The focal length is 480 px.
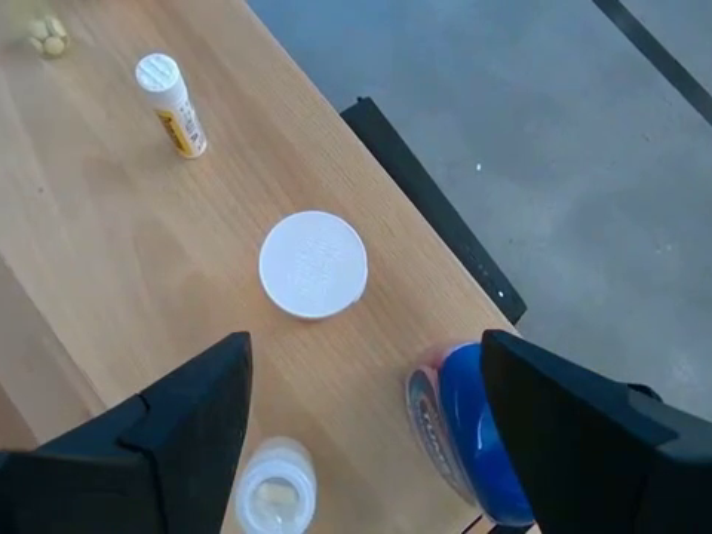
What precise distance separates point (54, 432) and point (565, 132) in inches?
57.01

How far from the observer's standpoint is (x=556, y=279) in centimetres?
132.9

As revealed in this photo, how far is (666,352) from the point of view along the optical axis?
1341mm

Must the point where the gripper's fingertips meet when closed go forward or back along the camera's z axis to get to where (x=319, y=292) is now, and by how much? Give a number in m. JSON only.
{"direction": "forward", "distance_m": 0.088}

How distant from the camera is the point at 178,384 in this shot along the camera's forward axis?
0.076 metres

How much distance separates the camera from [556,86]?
1446mm

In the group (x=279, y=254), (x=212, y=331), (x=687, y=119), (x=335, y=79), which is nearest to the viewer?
(x=279, y=254)

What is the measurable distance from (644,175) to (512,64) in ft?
1.639

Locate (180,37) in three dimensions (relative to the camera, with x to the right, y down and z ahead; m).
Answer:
(-0.104, -0.136, 0.277)

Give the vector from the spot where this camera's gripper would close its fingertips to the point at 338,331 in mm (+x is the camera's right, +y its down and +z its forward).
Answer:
(-13, 16, 150)

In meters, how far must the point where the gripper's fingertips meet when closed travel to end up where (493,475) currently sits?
0.091

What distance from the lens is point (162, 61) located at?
199 mm

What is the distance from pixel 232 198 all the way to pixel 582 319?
1.263 m

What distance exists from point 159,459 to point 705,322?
5.418ft

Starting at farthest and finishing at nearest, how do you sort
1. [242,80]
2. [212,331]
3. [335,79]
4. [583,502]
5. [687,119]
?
[687,119], [335,79], [242,80], [212,331], [583,502]

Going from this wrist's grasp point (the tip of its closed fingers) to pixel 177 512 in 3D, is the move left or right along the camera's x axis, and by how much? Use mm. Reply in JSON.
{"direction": "left", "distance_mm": 28}

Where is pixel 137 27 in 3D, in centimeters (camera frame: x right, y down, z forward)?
(-12.9, -14.2, 27.5)

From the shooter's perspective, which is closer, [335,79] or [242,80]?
[242,80]

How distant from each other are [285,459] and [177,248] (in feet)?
0.412

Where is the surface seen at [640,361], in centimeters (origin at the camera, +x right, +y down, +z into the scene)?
(75.6, 25.2, 132.3)

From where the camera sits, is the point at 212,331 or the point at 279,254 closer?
the point at 279,254

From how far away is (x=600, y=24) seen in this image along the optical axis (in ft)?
4.959

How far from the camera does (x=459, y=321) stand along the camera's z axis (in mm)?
270

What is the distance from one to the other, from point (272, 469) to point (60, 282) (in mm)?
153

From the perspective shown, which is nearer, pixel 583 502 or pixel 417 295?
pixel 583 502

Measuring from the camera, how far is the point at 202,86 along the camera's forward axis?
10.79 inches

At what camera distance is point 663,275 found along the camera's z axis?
4.533 ft
